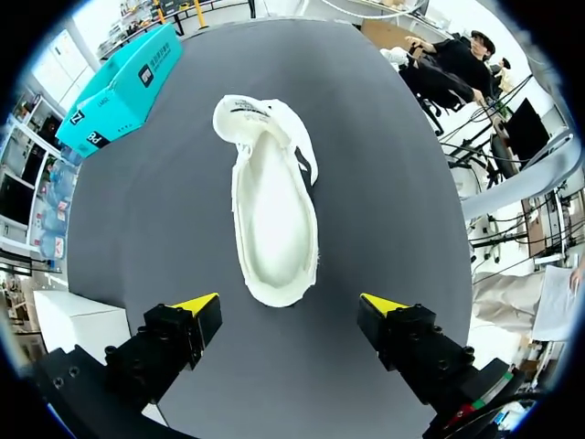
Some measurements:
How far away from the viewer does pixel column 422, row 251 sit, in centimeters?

About 26.2 centimeters from the camera.

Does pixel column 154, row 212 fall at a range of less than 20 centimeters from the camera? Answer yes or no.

no

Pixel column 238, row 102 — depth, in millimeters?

126 millimeters or so.

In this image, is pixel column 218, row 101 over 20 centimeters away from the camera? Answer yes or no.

yes

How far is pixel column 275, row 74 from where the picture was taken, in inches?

About 13.3 inches from the camera.

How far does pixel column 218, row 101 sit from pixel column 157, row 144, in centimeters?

My estimate is 15.1 centimeters.

